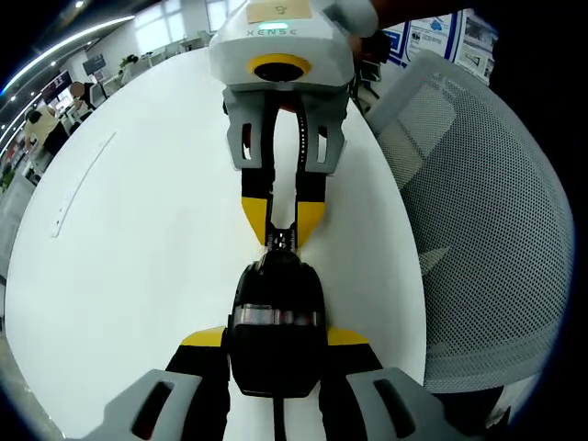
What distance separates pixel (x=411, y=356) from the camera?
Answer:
Somewhere near 12.8 cm.
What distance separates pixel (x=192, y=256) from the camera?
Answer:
Somewhere near 17.9 cm.
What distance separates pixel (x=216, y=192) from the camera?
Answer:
Somewhere near 21.2 cm.
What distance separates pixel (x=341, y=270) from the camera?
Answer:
Somewhere near 16.9 cm.
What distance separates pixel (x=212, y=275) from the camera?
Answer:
Somewhere near 17.0 cm.
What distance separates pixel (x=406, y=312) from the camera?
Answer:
Somewhere near 14.7 cm.
